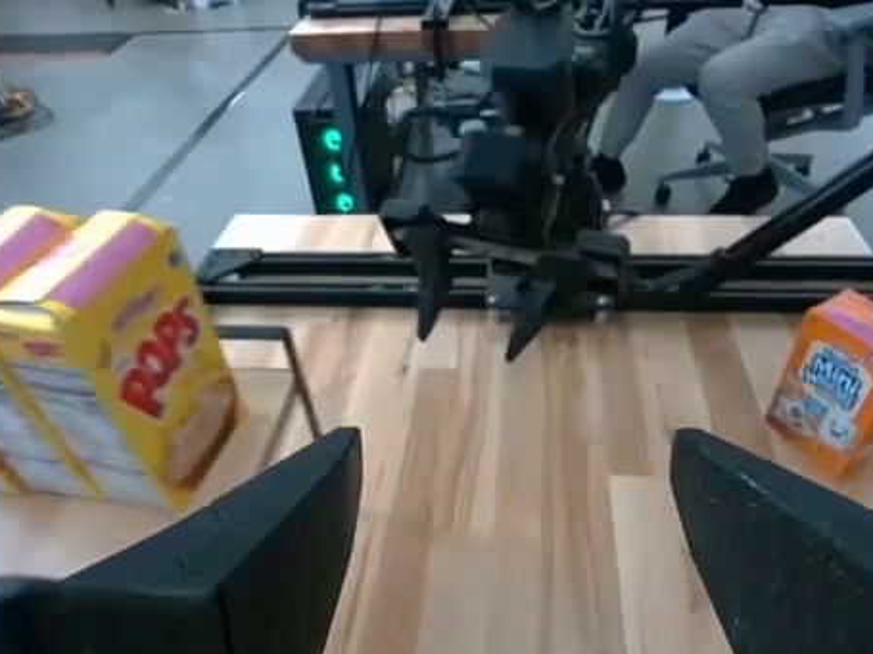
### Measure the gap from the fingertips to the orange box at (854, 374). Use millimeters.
411 millimeters

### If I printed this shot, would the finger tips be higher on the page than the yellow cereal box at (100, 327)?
No

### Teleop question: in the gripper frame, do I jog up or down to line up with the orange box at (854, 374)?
Down

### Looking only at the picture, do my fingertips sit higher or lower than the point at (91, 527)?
Higher

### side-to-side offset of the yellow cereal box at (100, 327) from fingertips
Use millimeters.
Left by 154 millimeters

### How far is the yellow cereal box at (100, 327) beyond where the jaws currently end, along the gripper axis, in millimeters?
131 millimeters

